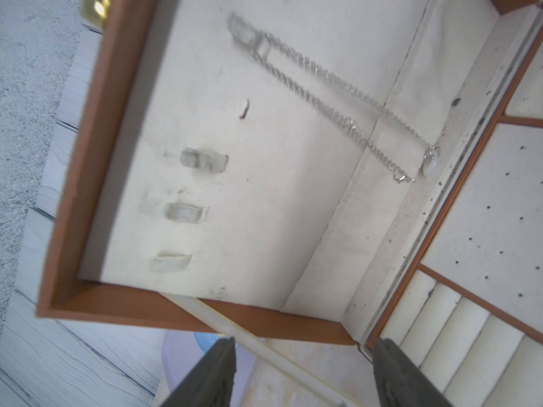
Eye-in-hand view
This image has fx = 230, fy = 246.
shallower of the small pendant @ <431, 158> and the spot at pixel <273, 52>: the spot at pixel <273, 52>
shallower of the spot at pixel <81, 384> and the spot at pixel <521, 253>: the spot at pixel <521, 253>
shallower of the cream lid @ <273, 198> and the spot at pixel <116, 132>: the spot at pixel <116, 132>
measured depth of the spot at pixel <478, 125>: 12.1cm
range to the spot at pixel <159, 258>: 10.9cm
